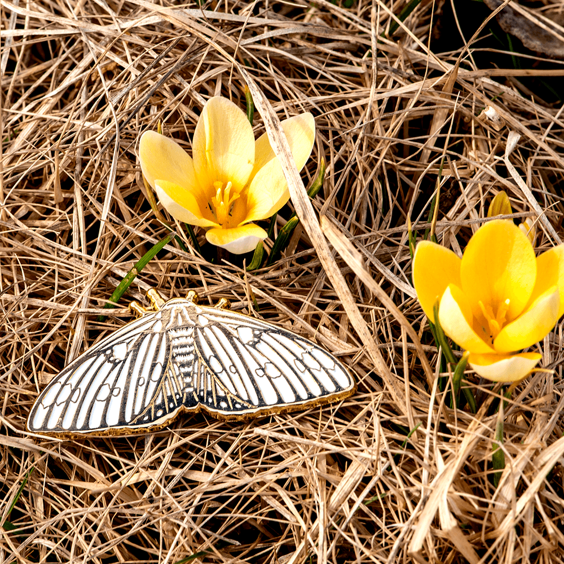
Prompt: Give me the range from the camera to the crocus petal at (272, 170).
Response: The camera is 7 inches from the crocus petal at (272, 170).

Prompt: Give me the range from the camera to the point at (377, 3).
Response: The camera is 8 inches from the point at (377, 3).

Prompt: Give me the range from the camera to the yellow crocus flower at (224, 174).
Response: The camera is 7 inches from the yellow crocus flower at (224, 174).

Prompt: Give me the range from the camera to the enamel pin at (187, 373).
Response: The camera is 6 inches from the enamel pin at (187, 373).

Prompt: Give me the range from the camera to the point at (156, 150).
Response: The camera is 7 inches from the point at (156, 150).

